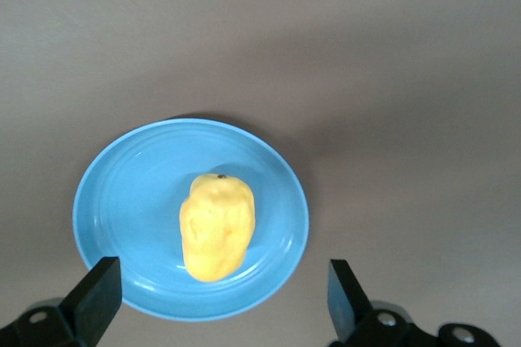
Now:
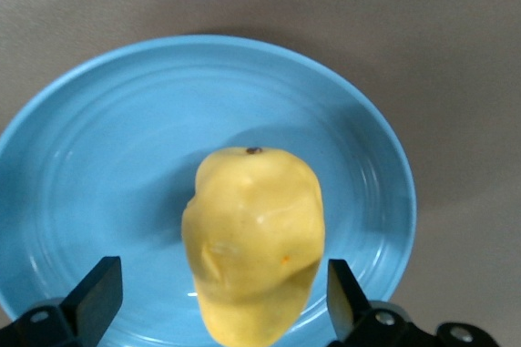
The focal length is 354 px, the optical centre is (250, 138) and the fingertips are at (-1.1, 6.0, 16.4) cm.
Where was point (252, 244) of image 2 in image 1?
[214, 223]
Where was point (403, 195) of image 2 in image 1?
[301, 211]
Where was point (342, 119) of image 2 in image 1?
[270, 165]
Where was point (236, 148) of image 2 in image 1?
[213, 174]
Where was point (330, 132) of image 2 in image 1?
[264, 171]
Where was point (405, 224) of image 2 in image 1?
[302, 226]
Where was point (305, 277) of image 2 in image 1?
[240, 244]
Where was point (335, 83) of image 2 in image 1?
[266, 148]
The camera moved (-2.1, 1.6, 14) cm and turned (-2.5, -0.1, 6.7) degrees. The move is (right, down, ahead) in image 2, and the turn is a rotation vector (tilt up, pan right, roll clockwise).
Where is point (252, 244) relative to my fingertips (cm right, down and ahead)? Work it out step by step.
Match in image 1: (214, 223)
Lens distortion: small
With the camera's turn undone = (214, 223) rotated by (2.5, 0.1, -6.7) degrees = (224, 210)
Disparity in y = 210 - 244 = -34 px
Pixels from centre = 210 - 138 = 72 px
Depth = (focal length · move down - pixels from centre · move ahead) / disparity = (354 · 1.6 - 72 · 14) / (-34) = (566.4 - 1008) / (-34) = -441.6 / (-34) = 13.0 cm
Right of the camera = (x - centre x) · depth / focal length = (252 - 250) · 13.0 / 354 = 0.1 cm
Down from the camera = (y - centre y) · depth / focal length = (244 - 138) · 13.0 / 354 = 3.9 cm
Offset = (right, down, depth) - fingertips = (0.1, 3.9, 13.0) - (-1.1, 6.0, 16.4) = (1.2, -2.1, -3.4) cm
Is that point where the fingertips would close? no
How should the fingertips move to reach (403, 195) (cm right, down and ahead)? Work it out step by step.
Match in image 1: (301, 211)
Lens distortion: small
With the camera's turn undone = (301, 211) rotated by (2.5, 0.1, -6.7) degrees = (308, 189)
Disparity in x = 308 - 403 = -95 px
Pixels from centre = 308 - 250 = 58 px
Depth = (focal length · move right - pixels from centre · move ahead) / disparity = (354 · (-2.1) - 58 · 14) / (-95) = (-743.4 - 812) / (-95) = -1555.4 / (-95) = 16.4 cm
Right of the camera = (x - centre x) · depth / focal length = (403 - 250) · 16.4 / 354 = 7.1 cm
Down from the camera = (y - centre y) · depth / focal length = (195 - 138) · 16.4 / 354 = 2.6 cm
Offset = (right, down, depth) - fingertips = (7.1, 2.6, 16.4) - (-1.1, 6.0, 16.4) = (8.2, -3.4, 0.0) cm
Is that point where the fingertips would close? no
